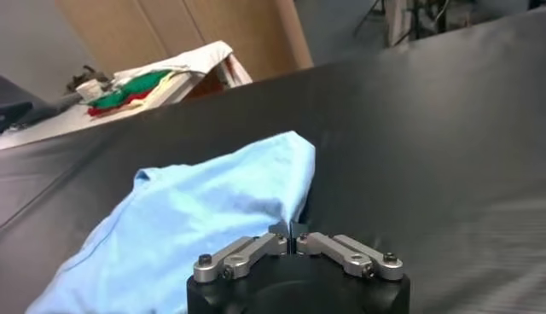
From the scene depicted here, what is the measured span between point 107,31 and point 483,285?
242.2 centimetres

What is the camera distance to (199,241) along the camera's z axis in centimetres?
25.7

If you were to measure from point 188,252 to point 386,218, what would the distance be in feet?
0.590

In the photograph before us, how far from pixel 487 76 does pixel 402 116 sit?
11.2 cm

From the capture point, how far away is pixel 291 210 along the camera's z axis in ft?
0.811

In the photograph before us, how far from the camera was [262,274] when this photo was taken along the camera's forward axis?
0.512 ft

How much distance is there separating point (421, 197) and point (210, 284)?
0.620 ft

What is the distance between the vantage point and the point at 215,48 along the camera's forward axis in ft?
3.721

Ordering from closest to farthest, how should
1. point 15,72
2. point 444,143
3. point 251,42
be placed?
point 444,143
point 251,42
point 15,72

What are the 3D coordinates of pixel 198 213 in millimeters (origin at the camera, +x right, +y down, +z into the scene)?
(-74, 50, 271)

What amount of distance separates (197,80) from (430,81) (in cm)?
83.5

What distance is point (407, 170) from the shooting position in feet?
0.887

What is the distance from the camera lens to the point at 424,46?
0.441 metres

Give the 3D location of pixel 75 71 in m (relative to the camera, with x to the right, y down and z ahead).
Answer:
(-2.464, -1.116, 3.433)

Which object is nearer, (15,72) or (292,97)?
(292,97)

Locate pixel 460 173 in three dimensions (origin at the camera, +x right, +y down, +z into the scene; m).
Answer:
(0.163, 0.011, 0.244)

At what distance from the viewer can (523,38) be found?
0.358m

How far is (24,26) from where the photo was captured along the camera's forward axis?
2832 millimetres

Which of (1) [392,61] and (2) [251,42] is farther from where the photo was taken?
(2) [251,42]

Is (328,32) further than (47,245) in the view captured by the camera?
Yes

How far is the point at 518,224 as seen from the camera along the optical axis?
19.4 cm

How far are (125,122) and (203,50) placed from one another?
52.3 cm

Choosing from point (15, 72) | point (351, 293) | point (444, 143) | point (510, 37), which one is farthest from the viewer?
point (15, 72)
